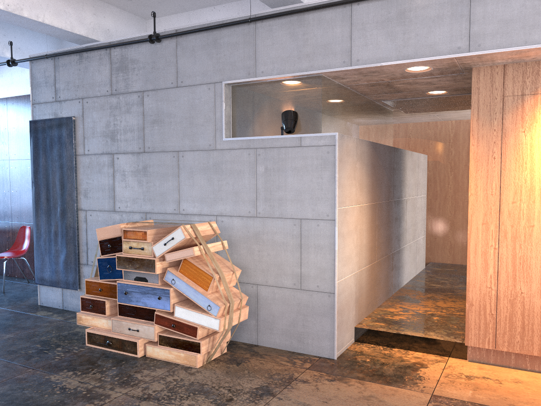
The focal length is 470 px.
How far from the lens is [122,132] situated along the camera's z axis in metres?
5.54

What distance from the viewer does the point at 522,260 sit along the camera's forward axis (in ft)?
13.5

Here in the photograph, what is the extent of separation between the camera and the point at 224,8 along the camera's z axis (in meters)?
6.02

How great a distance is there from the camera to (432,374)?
13.5 feet

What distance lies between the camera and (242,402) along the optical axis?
361cm

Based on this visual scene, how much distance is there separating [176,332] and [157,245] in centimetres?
83

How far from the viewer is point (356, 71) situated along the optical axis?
14.2 feet

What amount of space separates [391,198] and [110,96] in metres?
3.71

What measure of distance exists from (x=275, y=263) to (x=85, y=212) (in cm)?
277

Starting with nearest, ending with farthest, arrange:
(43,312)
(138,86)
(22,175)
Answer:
(138,86)
(43,312)
(22,175)

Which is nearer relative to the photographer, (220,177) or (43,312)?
(220,177)

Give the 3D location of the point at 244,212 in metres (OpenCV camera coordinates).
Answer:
(-0.48, -0.01, 4.83)

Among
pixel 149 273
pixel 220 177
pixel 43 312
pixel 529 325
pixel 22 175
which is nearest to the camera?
pixel 529 325

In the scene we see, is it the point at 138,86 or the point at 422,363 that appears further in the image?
the point at 138,86

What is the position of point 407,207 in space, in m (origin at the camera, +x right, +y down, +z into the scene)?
(1.72, -0.08, 6.91)

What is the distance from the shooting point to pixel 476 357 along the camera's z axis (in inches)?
173

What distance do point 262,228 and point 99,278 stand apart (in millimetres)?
1864

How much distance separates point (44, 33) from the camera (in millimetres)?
5583

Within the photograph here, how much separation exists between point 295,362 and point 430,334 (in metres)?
1.40

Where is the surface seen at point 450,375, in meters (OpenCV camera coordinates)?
(1.40, 1.42, 4.09)

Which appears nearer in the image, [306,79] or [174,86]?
[306,79]

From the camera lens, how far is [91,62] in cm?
570

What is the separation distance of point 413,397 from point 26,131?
7447 mm
